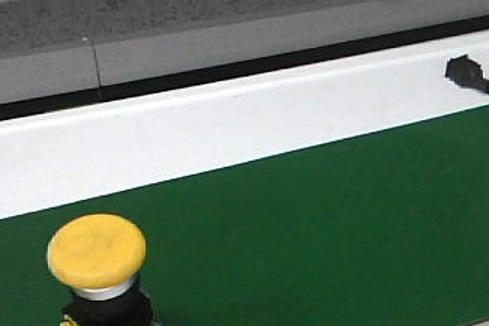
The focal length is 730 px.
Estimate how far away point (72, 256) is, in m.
0.28
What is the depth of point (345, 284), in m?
0.37
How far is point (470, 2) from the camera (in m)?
0.63
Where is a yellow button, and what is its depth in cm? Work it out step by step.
Position in the image: (95, 251)
Edge pixels: (48, 251), (144, 251)
Apparent span = 144 - 48 = 96 px
Actual span ≈ 3.6 cm
Depth = focal length · actual span / apparent span = 730 · 3.6 / 96 = 27.4 cm
